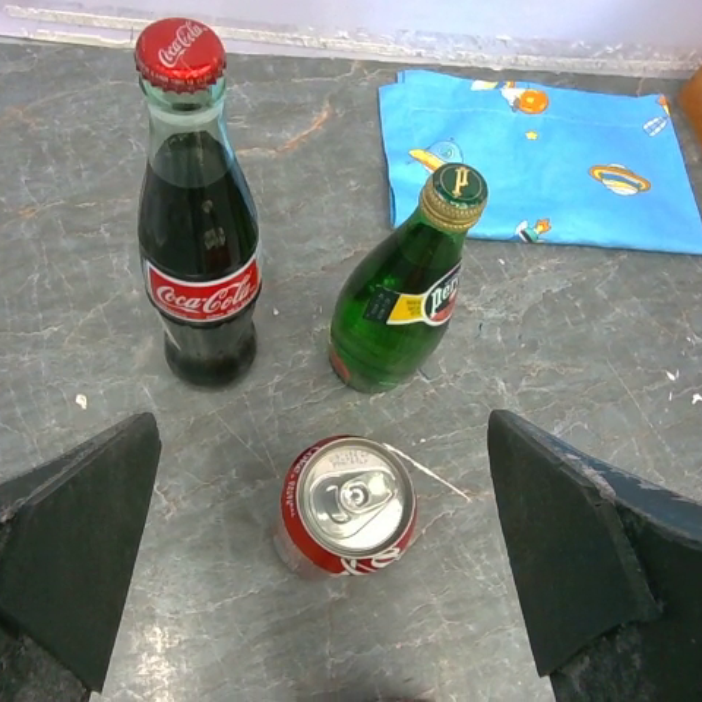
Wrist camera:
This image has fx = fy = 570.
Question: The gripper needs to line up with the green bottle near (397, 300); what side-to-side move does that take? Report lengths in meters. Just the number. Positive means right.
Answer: 0.039

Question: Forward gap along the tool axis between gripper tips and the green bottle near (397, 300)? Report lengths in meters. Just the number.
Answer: 0.128

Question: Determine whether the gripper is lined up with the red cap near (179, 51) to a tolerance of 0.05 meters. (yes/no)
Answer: no

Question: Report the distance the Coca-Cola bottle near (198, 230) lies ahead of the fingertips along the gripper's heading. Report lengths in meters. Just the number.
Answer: 0.105

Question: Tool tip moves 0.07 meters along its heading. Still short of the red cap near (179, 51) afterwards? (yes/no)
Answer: yes

